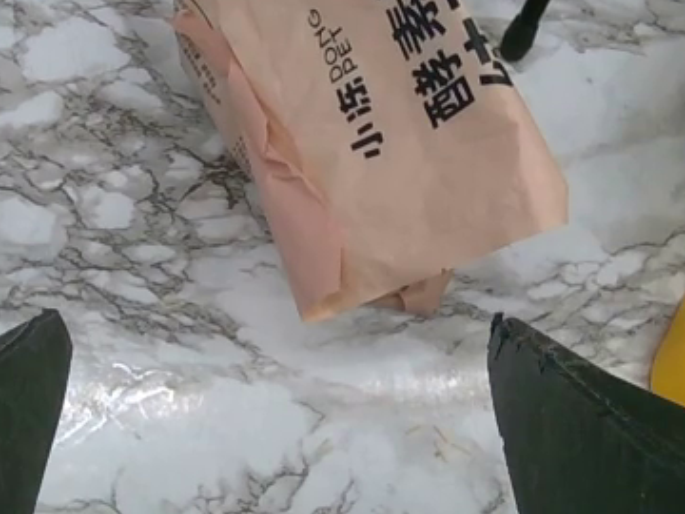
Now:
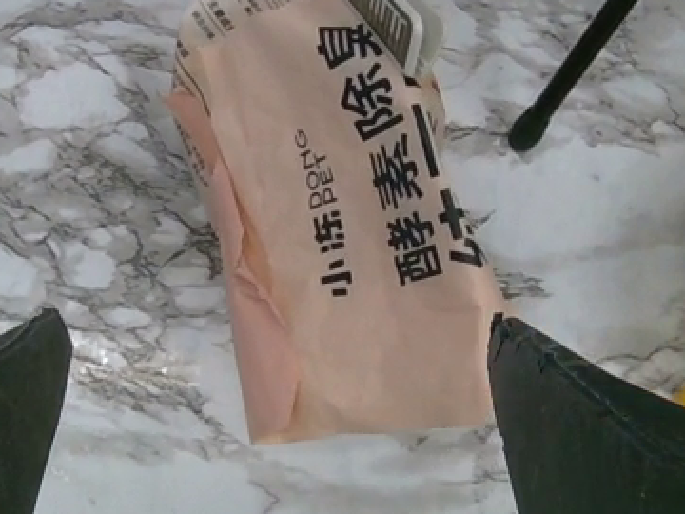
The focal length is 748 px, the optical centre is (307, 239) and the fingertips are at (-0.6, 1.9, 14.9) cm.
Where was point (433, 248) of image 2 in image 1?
[462, 79]
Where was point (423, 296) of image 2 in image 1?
[458, 131]
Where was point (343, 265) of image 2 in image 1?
[372, 127]
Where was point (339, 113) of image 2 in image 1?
out of view
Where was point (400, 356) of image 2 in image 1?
[442, 197]
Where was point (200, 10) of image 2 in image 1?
out of view
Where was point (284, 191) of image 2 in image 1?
[302, 73]
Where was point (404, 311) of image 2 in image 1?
[440, 152]
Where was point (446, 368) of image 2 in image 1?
[491, 192]
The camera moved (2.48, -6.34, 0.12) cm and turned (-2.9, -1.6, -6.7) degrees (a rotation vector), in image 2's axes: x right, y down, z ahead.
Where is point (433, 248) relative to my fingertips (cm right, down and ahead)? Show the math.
In image 1: (462, 79)
Lens distortion: small
Corrected for the turn = (462, 79) rotated by (2.9, 1.6, 6.7) degrees = (506, 59)
Parallax in y = 59 − 248 = -189 px
Pixels from centre = 59 − 239 = -180 px
Depth = (focal length × move down − pixels from centre × move ahead) / parallax = (748 × (-6.34) − (-180) × 0.12) / (-189) = (-4742.32 − (-21.6)) / (-189) = -4720.72 / (-189) = 25.0 cm
Right of the camera = (x − centre x) × depth / focal length = (433 − 307) × 25.0 / 748 = 4.2 cm
Down from the camera = (y − centre y) × depth / focal length = (248 − 239) × 25.0 / 748 = 0.3 cm
Offset = (right, down, depth) − fingertips = (4.2, 0.3, 25.0) − (-0.6, 1.9, 14.9) = (4.8, -1.6, 10.1) cm
If I closed now, would that point be between the fingertips? no
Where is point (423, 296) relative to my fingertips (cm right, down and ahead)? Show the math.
In image 1: (458, 131)
Lens distortion: small
Corrected for the turn = (458, 131) rotated by (2.9, 1.6, 6.7) degrees = (495, 111)
Parallax in y = 111 − 296 = -185 px
Pixels from centre = 111 − 239 = -128 px
Depth = (focal length × move down − pixels from centre × move ahead) / parallax = (748 × (-6.34) − (-128) × 0.12) / (-185) = (-4742.32 − (-15.36)) / (-185) = -4726.96 / (-185) = 25.6 cm
Right of the camera = (x − centre x) × depth / focal length = (423 − 307) × 25.6 / 748 = 4.0 cm
Down from the camera = (y − centre y) × depth / focal length = (296 − 239) × 25.6 / 748 = 2.0 cm
Offset = (right, down, depth) − fingertips = (4.0, 2.0, 25.6) − (-0.6, 1.9, 14.9) = (4.6, 0.1, 10.7) cm
If I closed now, would that point be between the fingertips? no
